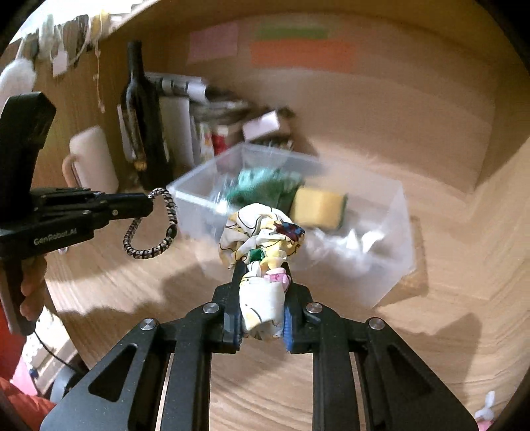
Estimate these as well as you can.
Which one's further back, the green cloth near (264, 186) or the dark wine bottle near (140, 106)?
The dark wine bottle
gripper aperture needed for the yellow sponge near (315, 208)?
Approximately 3.4 cm
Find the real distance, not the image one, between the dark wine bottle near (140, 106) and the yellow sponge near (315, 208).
Approximately 31.6 cm
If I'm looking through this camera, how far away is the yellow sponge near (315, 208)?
Approximately 17.5 cm
